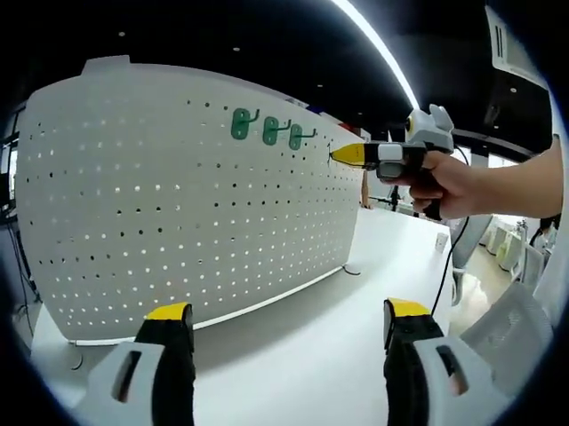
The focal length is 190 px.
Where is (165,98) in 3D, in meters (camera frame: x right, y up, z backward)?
(-0.139, 0.137, -0.151)

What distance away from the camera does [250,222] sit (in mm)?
278

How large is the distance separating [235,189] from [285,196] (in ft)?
0.310

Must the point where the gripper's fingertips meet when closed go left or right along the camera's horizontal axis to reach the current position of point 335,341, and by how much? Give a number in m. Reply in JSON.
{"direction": "right", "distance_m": 0.085}

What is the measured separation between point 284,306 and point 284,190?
229 millimetres

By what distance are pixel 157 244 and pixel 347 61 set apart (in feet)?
10.100

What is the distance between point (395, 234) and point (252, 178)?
0.945 metres

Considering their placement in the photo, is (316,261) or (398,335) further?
(316,261)

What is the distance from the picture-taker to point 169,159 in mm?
179

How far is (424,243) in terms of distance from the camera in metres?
0.806

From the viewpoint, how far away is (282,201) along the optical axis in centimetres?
31.1

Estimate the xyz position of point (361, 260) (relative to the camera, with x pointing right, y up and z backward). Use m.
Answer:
(0.253, -0.148, -0.592)

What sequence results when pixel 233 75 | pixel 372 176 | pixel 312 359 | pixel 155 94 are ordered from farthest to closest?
pixel 372 176 > pixel 233 75 > pixel 312 359 > pixel 155 94

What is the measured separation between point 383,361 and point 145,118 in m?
0.467

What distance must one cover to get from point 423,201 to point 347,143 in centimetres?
24.1

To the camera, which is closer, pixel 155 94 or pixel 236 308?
pixel 155 94

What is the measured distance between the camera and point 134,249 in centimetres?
17.1

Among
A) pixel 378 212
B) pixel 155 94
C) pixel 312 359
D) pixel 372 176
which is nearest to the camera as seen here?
pixel 155 94

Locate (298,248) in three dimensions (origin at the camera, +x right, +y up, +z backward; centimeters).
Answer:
(2.3, -6.2, -36.9)

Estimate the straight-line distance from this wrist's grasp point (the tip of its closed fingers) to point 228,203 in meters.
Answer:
0.160

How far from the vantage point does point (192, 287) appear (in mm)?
235

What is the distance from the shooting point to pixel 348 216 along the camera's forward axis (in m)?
0.477

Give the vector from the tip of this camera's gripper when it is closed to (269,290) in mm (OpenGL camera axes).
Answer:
(-30, -93, -221)

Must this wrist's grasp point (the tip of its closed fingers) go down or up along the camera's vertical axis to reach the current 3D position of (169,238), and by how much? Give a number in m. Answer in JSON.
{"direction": "up", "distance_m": 0.024}

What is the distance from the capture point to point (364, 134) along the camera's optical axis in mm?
4397

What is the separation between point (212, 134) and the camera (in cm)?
20.6
